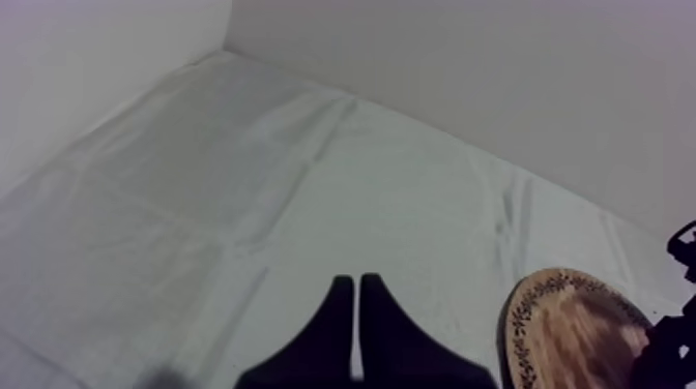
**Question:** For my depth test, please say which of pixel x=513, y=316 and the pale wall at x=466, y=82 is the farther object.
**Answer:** That would be the pale wall at x=466, y=82.

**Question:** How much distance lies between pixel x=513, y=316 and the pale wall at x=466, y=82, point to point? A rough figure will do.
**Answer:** Best guess: 37 cm.

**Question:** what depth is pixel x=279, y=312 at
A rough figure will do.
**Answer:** Close to 31 cm.

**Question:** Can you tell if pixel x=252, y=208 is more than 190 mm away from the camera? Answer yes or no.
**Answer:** yes

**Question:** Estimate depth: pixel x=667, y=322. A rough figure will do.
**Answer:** I'd estimate 31 cm.

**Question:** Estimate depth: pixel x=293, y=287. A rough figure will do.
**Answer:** 33 cm.

